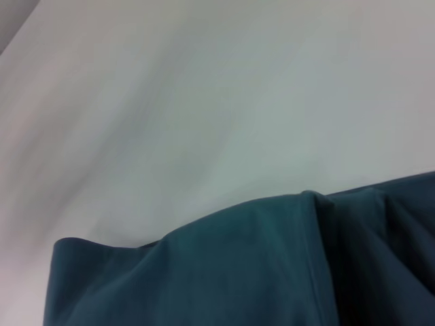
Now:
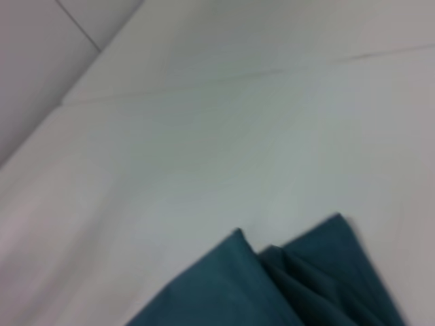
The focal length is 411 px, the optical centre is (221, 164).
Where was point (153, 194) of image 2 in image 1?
[190, 79]
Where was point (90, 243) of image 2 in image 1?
[116, 137]
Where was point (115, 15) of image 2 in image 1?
out of view
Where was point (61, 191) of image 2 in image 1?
[78, 70]
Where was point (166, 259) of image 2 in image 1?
[211, 164]
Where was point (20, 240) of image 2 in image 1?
[37, 127]
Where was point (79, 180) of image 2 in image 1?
[98, 57]
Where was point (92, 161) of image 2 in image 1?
[112, 34]
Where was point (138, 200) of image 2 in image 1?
[171, 86]
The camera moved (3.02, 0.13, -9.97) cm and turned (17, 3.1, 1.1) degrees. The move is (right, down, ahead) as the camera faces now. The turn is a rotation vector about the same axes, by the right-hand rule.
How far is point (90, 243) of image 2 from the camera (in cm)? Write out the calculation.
In image 1: (116, 137)
Lens distortion: small
Corrected for the turn = (116, 137) rotated by (-17, -3.1, -1.1) degrees = (89, 264)
Shift in y = 264 - 243 = 21 px
Pixels from centre = 264 - 164 = 100 px
Depth = (focal length · move down - pixels from centre · move ahead) / shift = (411 · 0.13 - 100 · (-9.97)) / 21 = (53.43 - (-997)) / 21 = 1050.43 / 21 = 50.0 cm
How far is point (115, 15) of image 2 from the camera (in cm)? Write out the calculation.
In image 1: out of view, so can't triangulate
Depth by eye ≈ 106.3 cm
